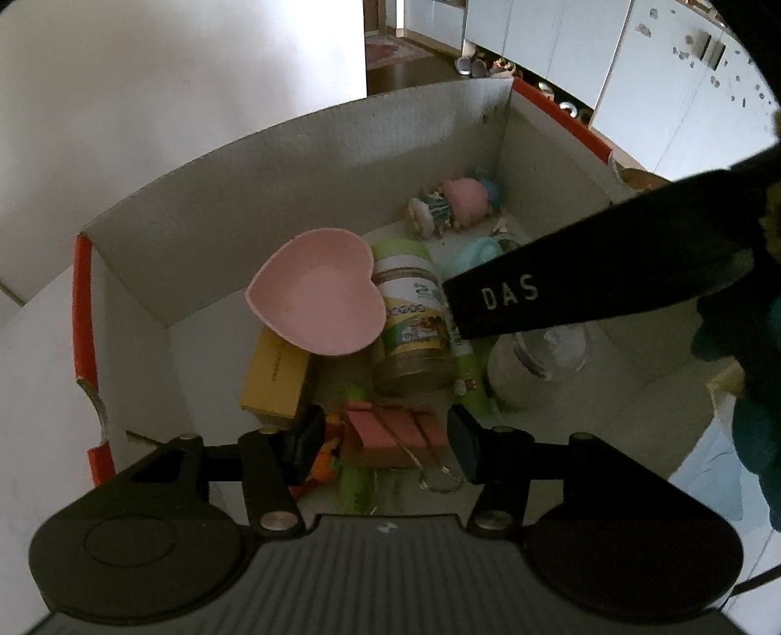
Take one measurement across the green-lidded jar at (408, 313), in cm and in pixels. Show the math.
Actual span ~ 8.5 cm
Edges: (401, 239), (417, 393)
Span in pixels = sqrt((417 - 401)**2 + (393 - 239)**2) = 155 px
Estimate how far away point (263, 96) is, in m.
0.81
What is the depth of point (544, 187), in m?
0.22
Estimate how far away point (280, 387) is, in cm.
17.5
